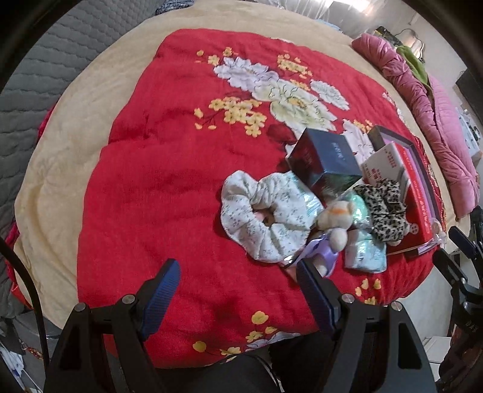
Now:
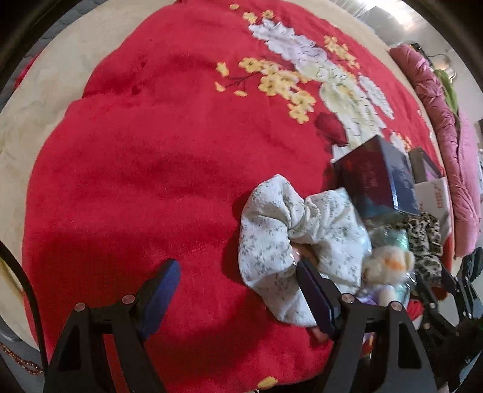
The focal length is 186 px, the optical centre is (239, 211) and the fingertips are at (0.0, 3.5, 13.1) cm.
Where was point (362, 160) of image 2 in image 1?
[302, 149]
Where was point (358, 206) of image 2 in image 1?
[306, 180]
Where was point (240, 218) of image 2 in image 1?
[220, 199]
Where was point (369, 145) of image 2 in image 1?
[302, 137]
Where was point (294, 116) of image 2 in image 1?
[249, 133]
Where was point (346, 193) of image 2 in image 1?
[292, 173]
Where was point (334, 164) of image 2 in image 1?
[289, 158]
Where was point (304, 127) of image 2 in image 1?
[258, 138]
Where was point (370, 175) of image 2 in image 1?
[307, 157]
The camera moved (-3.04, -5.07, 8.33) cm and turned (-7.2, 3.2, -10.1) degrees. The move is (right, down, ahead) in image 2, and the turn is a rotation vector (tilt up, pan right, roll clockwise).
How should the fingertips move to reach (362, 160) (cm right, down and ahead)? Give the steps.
Same point in image 1: (302, 149)
Lens distortion: too large to triangulate
Depth ≈ 14.9 cm
Right of the camera ≈ 12.1 cm
Down from the camera ≈ -5.0 cm
Offset = (right, down, depth) - fingertips = (12.1, -5.0, 14.9) - (0.0, 3.5, 13.1) = (12.1, -8.5, 1.8) cm
If I closed now, would that point be between the fingertips? no
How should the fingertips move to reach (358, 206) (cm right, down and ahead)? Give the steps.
Same point in image 1: (306, 180)
Lens distortion: too large to triangulate
Depth ≈ 15.2 cm
Right of the camera ≈ 11.4 cm
Down from the camera ≈ -0.5 cm
Offset = (right, down, depth) - fingertips = (11.4, -0.5, 15.2) - (0.0, 3.5, 13.1) = (11.4, -4.0, 2.1) cm
If I closed now, would that point be between the fingertips? no
